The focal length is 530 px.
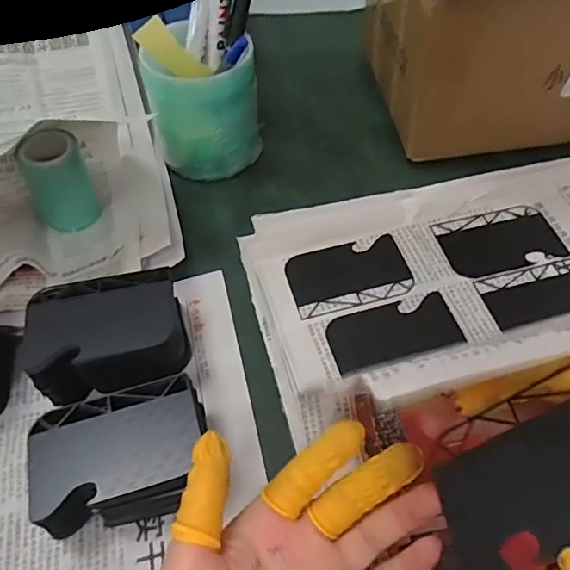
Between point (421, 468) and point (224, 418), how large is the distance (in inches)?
5.33

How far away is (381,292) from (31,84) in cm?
32.7

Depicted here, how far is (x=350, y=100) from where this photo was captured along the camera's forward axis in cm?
49.1

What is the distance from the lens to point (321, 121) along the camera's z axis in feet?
1.560

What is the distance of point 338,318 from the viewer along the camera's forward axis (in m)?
0.353

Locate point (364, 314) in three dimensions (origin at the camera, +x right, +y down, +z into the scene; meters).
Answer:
(0.053, 0.020, 0.355)

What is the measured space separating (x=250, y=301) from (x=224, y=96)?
0.150 metres

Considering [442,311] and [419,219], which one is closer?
[442,311]

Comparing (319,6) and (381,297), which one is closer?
(381,297)

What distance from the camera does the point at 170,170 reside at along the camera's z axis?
440 millimetres

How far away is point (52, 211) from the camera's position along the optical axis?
1.284 ft

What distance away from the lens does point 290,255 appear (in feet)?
1.253

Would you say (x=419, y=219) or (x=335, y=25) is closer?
(x=419, y=219)

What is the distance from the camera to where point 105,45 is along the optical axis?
1.441 ft

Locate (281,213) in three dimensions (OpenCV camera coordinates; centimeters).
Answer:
(-0.3, -5.4, 39.8)

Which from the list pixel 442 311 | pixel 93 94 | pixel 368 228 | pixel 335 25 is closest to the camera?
pixel 442 311

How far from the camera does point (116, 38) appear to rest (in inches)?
17.46

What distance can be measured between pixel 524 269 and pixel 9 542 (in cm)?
35.8

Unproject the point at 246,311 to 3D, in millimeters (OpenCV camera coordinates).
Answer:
(-26, 18, 363)

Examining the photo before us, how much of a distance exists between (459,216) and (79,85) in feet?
1.059

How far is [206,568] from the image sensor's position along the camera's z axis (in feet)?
0.680

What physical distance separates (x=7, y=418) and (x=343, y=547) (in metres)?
0.218

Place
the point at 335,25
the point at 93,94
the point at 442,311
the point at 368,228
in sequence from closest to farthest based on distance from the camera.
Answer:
the point at 442,311 < the point at 368,228 < the point at 93,94 < the point at 335,25
